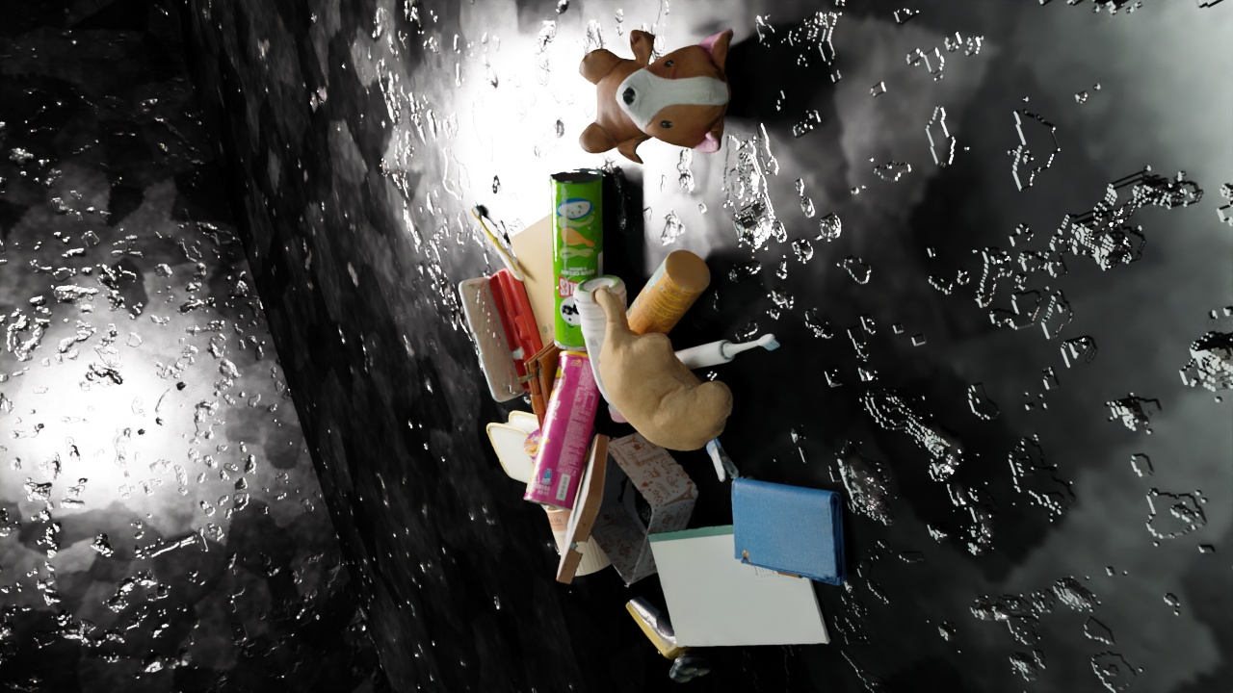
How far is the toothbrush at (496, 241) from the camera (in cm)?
140.2
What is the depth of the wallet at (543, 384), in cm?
127.1
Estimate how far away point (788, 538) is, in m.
0.955
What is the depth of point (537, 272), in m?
1.312
